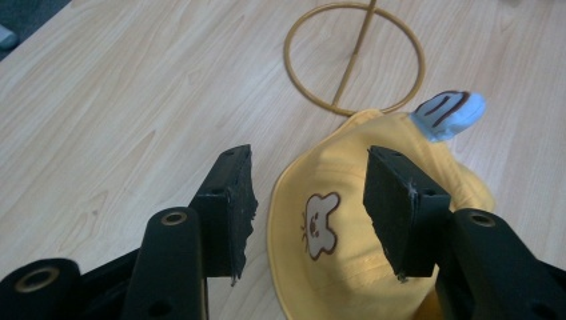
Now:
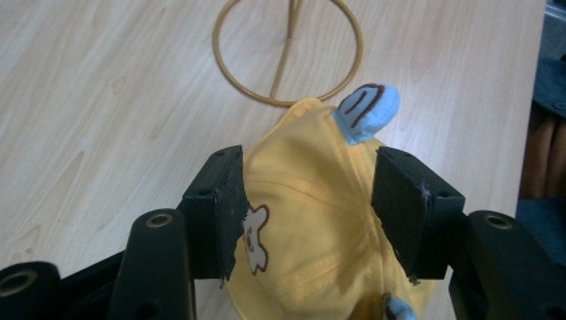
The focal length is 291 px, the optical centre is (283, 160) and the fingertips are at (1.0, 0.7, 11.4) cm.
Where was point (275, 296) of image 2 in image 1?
[342, 278]
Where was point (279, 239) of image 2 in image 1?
[350, 223]
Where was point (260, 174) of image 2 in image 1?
[331, 164]
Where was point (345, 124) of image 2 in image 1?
[424, 124]
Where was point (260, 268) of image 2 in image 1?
[326, 251]
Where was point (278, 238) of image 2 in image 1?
[349, 222]
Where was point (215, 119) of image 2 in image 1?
[279, 118]
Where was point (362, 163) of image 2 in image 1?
[444, 158]
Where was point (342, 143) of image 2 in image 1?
[422, 140]
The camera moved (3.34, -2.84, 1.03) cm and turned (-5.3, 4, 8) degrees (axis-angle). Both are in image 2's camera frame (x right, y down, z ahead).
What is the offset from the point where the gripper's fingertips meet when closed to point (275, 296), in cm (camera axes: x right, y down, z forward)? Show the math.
In image 1: (342, 278)
Lens distortion: small
With the camera's turn undone = (342, 278) rotated by (5.3, -4, -8) degrees = (333, 239)
Parallax in x = 333 - 275 = 58 px
Pixels from centre = 333 - 283 = 50 px
Depth = (focal length * move right - pixels from centre * move ahead) / parallax = (291 * 3.34 - 50 * 1.03) / 58 = (971.94 - 51.5) / 58 = 920.44 / 58 = 15.9 cm
Right of the camera = (x - centre x) * depth / focal length = (275 - 283) * 15.9 / 291 = -0.4 cm
Down from the camera = (y - centre y) * depth / focal length = (296 - 160) * 15.9 / 291 = 7.4 cm
Offset = (right, down, depth) - fingertips = (-0.4, 7.4, 15.9) - (1.0, 0.7, 11.4) = (-1.4, 6.7, 4.5) cm
Between the fingers? no
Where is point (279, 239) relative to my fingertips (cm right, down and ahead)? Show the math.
In image 1: (350, 223)
Lens distortion: small
With the camera's turn undone = (350, 223) rotated by (5.3, -4, -8) degrees = (334, 186)
Parallax in x = 334 - 279 = 55 px
Pixels from centre = 334 - 283 = 51 px
Depth = (focal length * move right - pixels from centre * move ahead) / parallax = (291 * 3.34 - 51 * 1.03) / 55 = (971.94 - 52.53) / 55 = 919.41 / 55 = 16.7 cm
Right of the camera = (x - centre x) * depth / focal length = (279 - 283) * 16.7 / 291 = -0.2 cm
Down from the camera = (y - centre y) * depth / focal length = (239 - 160) * 16.7 / 291 = 4.5 cm
Offset = (right, down, depth) - fingertips = (-0.2, 4.5, 16.7) - (1.0, 0.7, 11.4) = (-1.2, 3.8, 5.3) cm
Between the fingers? no
